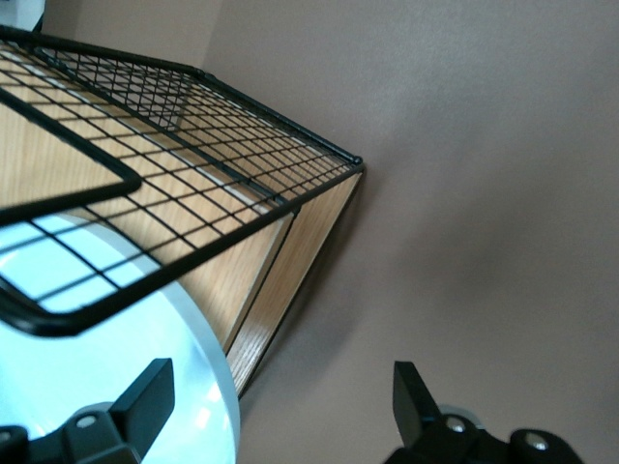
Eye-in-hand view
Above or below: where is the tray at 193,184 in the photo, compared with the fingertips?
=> above
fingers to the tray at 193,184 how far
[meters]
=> 0.089 m
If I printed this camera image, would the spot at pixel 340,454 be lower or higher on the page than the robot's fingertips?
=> lower
